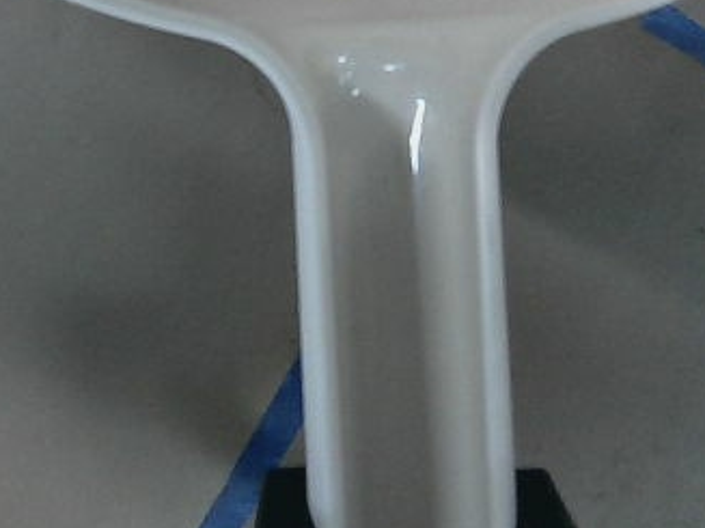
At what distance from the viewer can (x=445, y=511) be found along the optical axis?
0.485ft

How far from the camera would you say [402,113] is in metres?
0.157

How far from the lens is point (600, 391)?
0.270 m

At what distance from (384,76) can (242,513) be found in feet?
0.491

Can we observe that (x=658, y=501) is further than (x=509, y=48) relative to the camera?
Yes

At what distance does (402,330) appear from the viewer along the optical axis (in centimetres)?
15.2

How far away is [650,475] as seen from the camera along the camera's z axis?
271 millimetres

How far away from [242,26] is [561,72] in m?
0.133

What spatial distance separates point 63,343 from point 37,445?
2.7 cm

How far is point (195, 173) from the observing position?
264 millimetres

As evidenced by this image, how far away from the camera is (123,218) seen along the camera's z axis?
0.263 m

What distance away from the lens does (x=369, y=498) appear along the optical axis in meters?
0.148

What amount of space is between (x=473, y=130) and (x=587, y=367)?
13.4 centimetres

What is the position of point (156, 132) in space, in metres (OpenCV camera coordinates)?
(-0.052, -0.035, 0.263)

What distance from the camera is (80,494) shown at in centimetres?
26.6

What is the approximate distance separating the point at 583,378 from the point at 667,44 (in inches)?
3.63

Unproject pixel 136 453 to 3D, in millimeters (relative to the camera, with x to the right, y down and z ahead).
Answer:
(-57, 50, 266)

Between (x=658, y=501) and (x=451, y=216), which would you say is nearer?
(x=451, y=216)

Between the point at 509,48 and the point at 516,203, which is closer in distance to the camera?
the point at 509,48

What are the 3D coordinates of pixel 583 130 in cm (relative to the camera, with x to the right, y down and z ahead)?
(6.2, -3.6, 26.7)

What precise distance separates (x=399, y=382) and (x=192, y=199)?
0.128m
